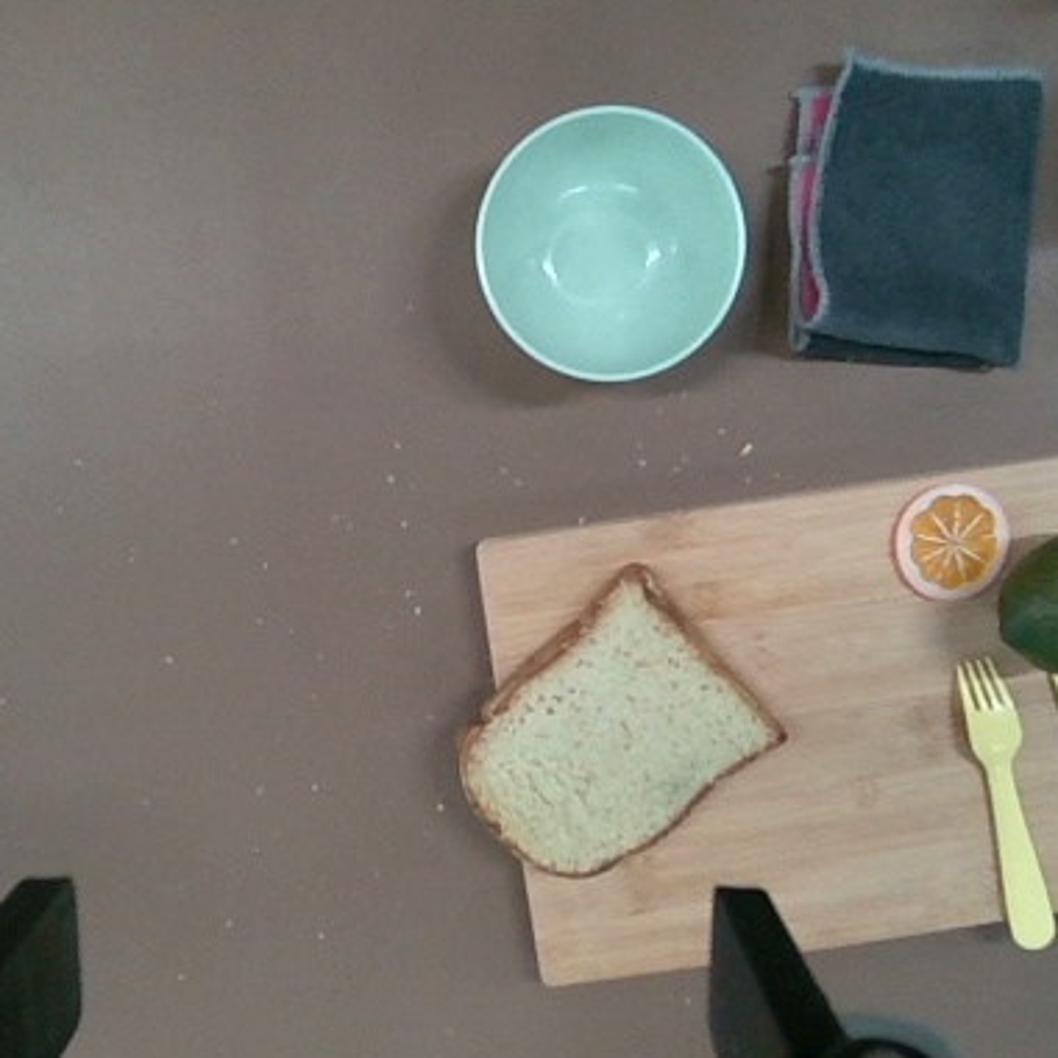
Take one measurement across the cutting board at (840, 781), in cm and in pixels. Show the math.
True span ≈ 23.8 cm
Edge pixels: (803, 494), (862, 941)
Span in the image = sqrt((862 - 803)^2 + (941 - 494)^2) = 451 px
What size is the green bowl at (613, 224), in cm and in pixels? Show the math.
True span ≈ 12.0 cm
Edge pixels: (611, 107), (611, 380)
Span in the image = 380 - 107 = 273 px
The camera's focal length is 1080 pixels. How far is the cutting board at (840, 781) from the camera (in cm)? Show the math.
Depth = focal length * true span / span in the image = 1080 * 23.8 / 451 = 57.0 cm
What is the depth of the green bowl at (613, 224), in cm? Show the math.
Depth = focal length * true span / span in the image = 1080 * 12.0 / 273 = 47.5 cm
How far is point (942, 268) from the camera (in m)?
0.51
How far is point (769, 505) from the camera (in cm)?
53.2
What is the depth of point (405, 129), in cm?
52.3
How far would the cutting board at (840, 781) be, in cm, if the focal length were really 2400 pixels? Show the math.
Depth = focal length * true span / span in the image = 2400 * 23.8 / 451 = 126.7 cm
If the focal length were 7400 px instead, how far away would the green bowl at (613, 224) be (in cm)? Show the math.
Depth = focal length * true span / span in the image = 7400 * 12.0 / 273 = 325.3 cm
